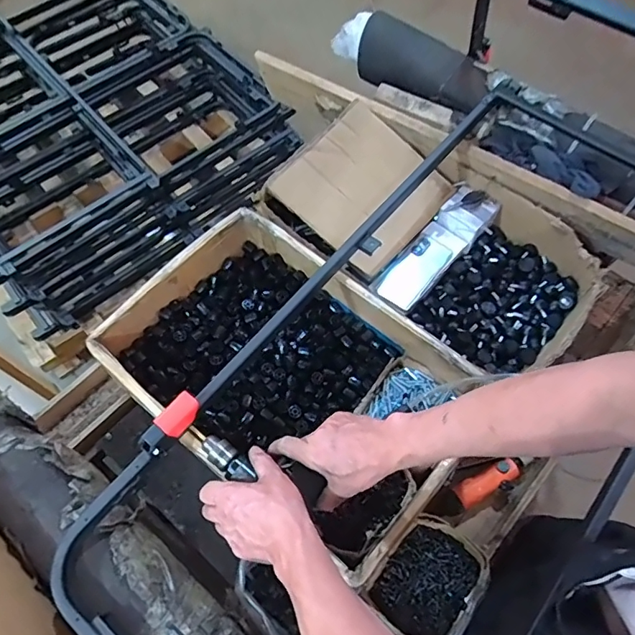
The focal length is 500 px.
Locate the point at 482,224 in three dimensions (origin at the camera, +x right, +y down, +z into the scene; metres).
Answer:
(0.306, -0.171, 0.931)

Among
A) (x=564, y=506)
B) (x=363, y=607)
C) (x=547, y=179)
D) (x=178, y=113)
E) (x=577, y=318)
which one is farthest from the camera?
(x=178, y=113)

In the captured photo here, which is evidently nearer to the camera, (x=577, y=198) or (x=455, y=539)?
(x=455, y=539)

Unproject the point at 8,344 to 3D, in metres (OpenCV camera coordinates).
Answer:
(-1.146, 0.102, 1.846)

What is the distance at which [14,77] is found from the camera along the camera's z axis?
6.754ft

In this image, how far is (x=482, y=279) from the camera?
3.083 feet

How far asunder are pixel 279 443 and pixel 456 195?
2.032ft

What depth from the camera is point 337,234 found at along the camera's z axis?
91.5 centimetres

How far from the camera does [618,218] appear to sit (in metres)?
0.840

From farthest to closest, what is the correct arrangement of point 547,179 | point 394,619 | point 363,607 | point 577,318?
point 547,179
point 577,318
point 394,619
point 363,607

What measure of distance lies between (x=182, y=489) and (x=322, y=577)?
1.389ft

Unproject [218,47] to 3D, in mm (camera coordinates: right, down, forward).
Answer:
(-360, -976, 1867)

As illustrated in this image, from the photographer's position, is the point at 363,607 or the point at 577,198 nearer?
the point at 363,607

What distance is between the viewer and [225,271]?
2.936 ft

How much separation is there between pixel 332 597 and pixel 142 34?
98.95 inches

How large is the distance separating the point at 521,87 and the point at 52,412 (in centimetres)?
107.8

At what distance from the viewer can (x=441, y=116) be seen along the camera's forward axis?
41.66 inches

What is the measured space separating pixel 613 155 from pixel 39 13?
85.99 inches

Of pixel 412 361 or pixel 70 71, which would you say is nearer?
pixel 412 361

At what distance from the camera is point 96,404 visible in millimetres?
941

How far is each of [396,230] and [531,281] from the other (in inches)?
10.85

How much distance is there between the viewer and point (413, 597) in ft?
2.315

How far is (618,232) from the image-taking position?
86.3 cm
